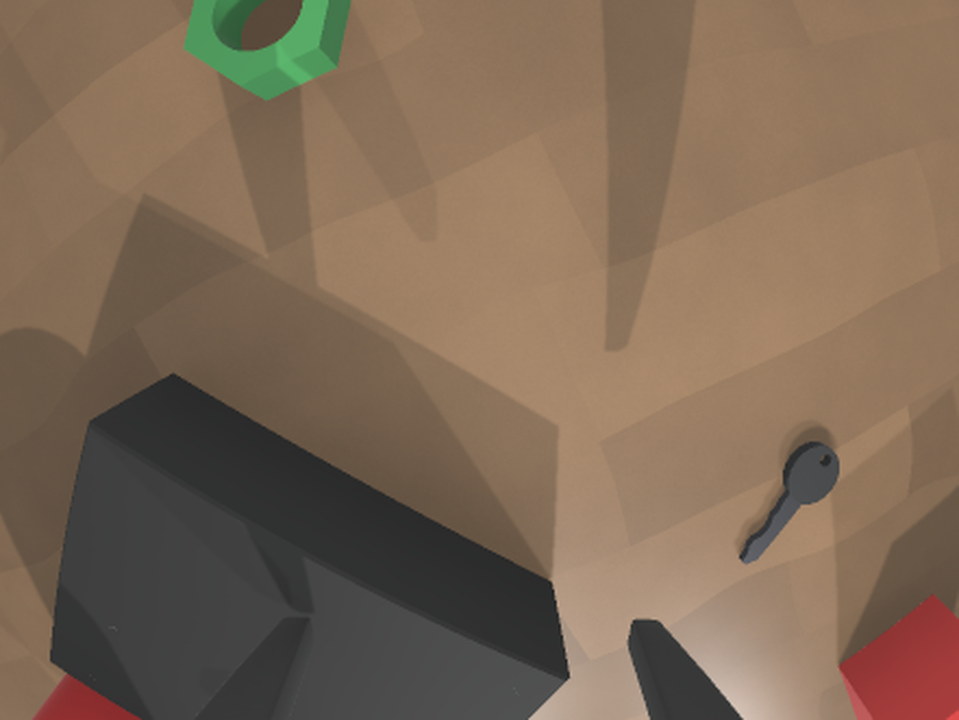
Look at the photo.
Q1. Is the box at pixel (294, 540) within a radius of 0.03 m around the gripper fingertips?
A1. No

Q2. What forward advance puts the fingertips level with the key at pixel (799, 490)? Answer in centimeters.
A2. 4.0 cm

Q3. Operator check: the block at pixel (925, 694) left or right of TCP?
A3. Right

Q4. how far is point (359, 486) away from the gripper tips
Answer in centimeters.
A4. 5.2 cm

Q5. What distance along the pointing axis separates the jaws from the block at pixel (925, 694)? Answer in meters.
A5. 0.008 m

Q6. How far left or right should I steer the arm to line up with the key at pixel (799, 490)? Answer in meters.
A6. Right by 0.093 m

